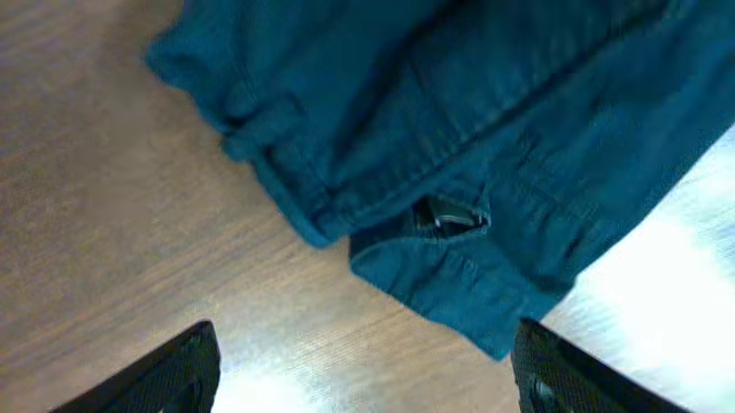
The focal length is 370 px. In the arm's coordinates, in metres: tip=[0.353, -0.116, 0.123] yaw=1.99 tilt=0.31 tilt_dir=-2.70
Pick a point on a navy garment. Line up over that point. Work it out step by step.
Navy garment: at (530, 113)
Going straight down, the gripper lands at: (369, 233)
Offset right in the image ≈ 0.089 m
Offset up in the image ≈ 0.070 m
Image right, in the arm's axes = (cos(yaw), sin(yaw)) = (cos(1.99), sin(1.99)) = (-0.407, 0.913)
Image up, in the arm's axes = (-sin(yaw), cos(yaw)) = (-0.913, -0.407)
Move = offset right × image right + offset up × image up = 0.089 × (-0.407, 0.913) + 0.070 × (-0.913, -0.407) = (-0.100, 0.053) m
New position = tip + move = (0.353, -0.116) + (-0.100, 0.053) = (0.253, -0.063) m
Length of the move = √((-0.100)² + 0.053²) = 0.113 m
Lined up already (within 0.02 m)? 0.113 ≥ 0.02, so no
